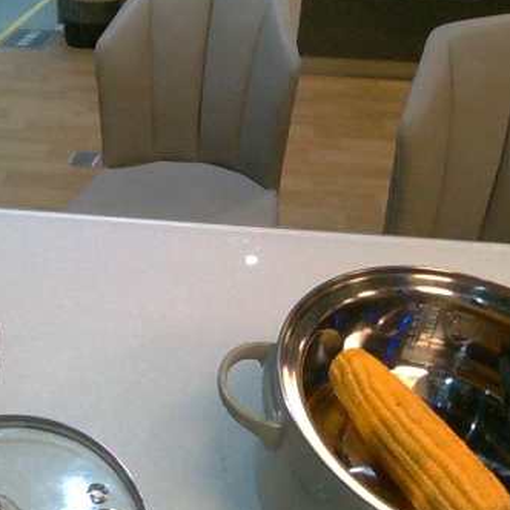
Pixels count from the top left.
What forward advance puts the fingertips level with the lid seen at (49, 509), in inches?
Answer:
Estimated 7.9 inches.
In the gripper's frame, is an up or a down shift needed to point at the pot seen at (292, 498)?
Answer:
Shift down.
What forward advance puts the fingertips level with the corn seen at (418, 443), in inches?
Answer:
Estimated 7.1 inches.
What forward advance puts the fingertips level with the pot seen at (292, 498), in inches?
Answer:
Estimated 6.2 inches.
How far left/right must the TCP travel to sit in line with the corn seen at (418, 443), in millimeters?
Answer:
Probably 135 millimeters to the right.
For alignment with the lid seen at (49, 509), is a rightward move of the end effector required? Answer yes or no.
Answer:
No
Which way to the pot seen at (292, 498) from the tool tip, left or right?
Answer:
It's right for the pot seen at (292, 498).
